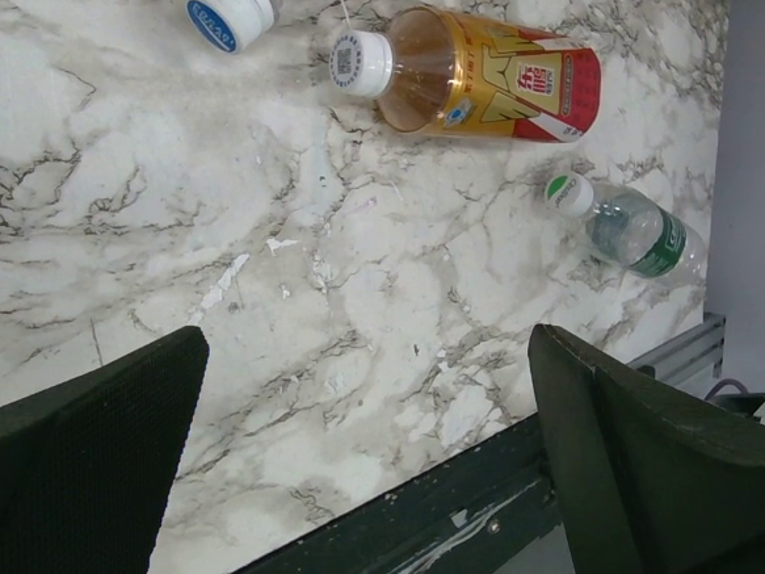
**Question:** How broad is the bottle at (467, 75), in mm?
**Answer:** 60 millimeters.

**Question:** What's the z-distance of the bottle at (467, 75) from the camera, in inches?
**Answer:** 11.2 inches.

